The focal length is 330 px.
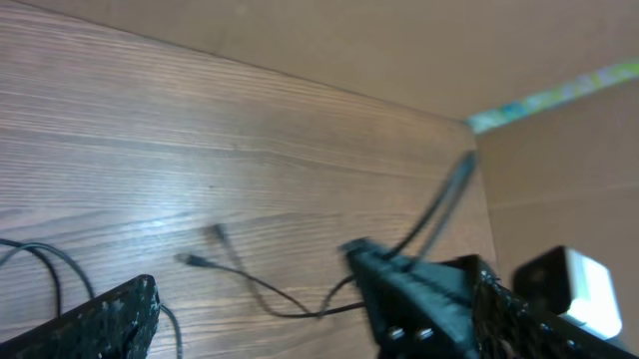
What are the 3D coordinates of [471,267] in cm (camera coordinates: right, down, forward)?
(10.2, 5.9, 21.8)

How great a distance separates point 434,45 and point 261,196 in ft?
1.269

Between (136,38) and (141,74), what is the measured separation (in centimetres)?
5.6

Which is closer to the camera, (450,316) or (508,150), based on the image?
(450,316)

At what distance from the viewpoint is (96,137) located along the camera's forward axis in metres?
0.410

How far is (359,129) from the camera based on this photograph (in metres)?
0.676

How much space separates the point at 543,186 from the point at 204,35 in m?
0.807

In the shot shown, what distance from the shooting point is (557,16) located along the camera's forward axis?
0.500 meters

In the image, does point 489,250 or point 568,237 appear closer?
point 568,237

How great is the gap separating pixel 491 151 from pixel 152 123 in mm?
835

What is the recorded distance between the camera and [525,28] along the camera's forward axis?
1.704 feet

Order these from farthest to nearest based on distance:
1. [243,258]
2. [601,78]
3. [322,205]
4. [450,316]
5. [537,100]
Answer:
1. [537,100]
2. [601,78]
3. [322,205]
4. [243,258]
5. [450,316]

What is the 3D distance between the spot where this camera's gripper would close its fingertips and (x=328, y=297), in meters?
0.486

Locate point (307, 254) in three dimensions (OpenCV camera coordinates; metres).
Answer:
(-0.023, 0.125, 0.545)

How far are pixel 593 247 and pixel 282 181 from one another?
0.683 metres

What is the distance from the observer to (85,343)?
0.067 metres

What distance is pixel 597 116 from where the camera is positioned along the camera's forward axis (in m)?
0.703

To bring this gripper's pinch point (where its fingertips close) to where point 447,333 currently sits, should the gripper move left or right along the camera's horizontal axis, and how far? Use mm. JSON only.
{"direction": "right", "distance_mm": 72}

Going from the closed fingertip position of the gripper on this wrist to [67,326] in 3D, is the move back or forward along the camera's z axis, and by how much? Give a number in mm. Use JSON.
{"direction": "back", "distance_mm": 32}

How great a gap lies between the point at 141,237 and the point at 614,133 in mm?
906

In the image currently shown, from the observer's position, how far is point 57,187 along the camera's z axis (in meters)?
0.378

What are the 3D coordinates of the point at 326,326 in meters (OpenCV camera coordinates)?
(0.011, 0.243, 0.537)

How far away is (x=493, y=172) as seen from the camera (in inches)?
34.80

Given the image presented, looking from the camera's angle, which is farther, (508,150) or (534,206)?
(508,150)

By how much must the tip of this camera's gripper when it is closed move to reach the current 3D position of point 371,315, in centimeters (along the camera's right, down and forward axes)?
(3.4, 5.4, 11.4)

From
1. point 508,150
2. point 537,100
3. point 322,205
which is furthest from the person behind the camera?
point 508,150

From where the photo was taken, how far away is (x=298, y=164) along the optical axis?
0.573m
